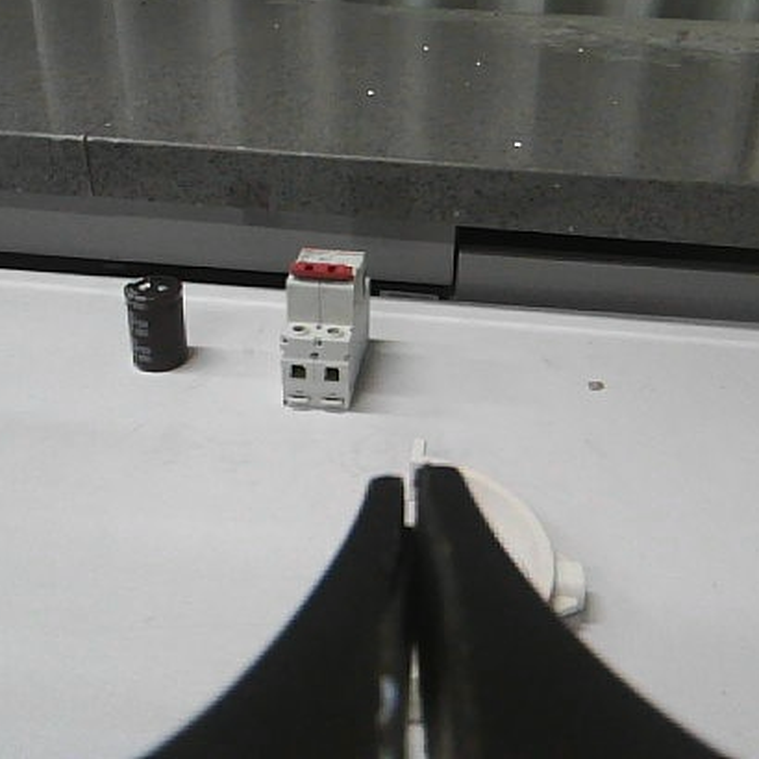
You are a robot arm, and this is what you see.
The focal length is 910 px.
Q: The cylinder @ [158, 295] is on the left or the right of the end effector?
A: left
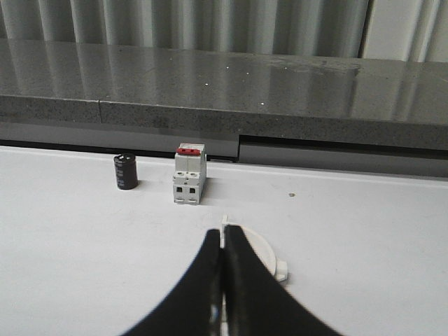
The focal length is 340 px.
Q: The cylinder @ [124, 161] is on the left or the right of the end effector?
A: left
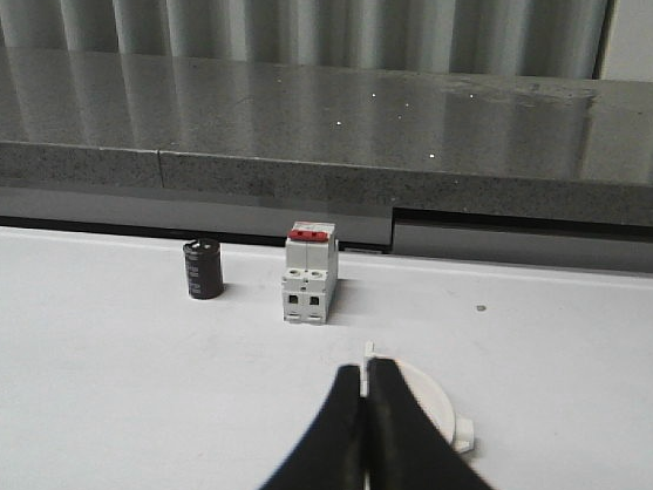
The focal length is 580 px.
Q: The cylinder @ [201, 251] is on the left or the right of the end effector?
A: left
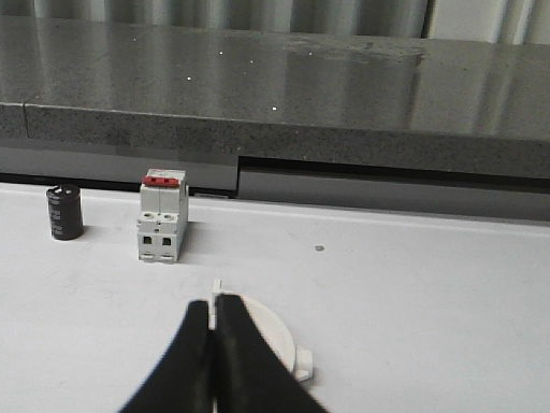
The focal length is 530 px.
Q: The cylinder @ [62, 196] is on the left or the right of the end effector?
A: left
